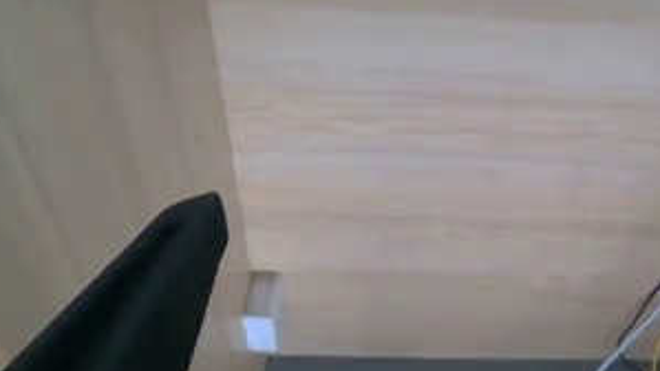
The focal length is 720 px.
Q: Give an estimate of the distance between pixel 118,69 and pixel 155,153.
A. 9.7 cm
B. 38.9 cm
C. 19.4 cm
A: A. 9.7 cm
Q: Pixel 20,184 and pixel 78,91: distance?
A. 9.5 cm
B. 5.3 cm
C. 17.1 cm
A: A. 9.5 cm
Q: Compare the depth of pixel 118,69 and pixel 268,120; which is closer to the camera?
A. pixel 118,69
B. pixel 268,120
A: A. pixel 118,69
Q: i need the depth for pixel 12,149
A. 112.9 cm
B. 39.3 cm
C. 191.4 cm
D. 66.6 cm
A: B. 39.3 cm
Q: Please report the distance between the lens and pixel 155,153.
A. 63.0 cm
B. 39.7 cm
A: A. 63.0 cm
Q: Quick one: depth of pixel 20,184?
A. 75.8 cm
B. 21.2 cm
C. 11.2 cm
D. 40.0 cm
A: D. 40.0 cm
